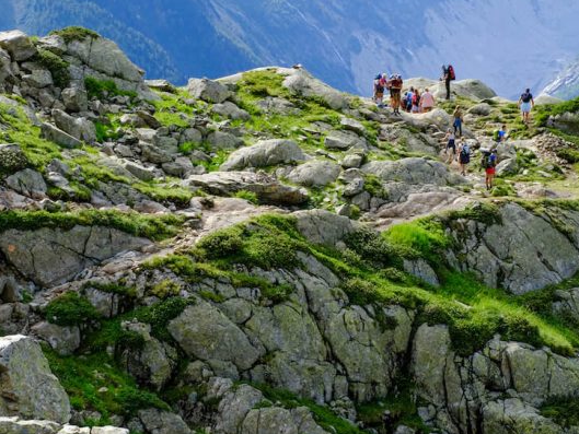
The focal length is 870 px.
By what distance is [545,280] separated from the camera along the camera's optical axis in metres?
49.0

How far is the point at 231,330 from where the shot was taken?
1422 inches

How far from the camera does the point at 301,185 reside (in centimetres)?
5211

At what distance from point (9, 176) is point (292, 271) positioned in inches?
551

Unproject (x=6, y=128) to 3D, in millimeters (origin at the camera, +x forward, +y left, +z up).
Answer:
(44939, 14846, 4659)

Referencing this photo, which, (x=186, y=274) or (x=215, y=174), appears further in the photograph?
(x=215, y=174)

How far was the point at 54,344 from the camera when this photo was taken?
32784mm

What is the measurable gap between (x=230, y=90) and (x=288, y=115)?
660cm

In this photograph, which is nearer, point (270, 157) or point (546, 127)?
point (270, 157)

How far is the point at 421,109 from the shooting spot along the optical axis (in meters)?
77.2

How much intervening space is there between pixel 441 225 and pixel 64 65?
27.7 metres

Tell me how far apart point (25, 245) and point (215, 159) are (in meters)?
20.6

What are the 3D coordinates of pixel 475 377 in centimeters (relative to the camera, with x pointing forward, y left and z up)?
(3977, -830, -722)

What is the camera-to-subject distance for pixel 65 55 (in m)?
61.7

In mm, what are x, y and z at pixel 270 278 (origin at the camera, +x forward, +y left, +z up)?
(39217, 848, -2753)

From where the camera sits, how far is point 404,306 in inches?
1634

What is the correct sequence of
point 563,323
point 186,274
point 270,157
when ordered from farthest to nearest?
point 270,157
point 563,323
point 186,274

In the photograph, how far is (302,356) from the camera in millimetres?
37388

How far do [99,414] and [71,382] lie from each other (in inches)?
82.4

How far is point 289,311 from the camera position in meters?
38.2

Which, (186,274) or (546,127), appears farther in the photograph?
(546,127)

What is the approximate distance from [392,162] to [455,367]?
19.2 metres

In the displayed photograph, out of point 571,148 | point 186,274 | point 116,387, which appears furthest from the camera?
point 571,148
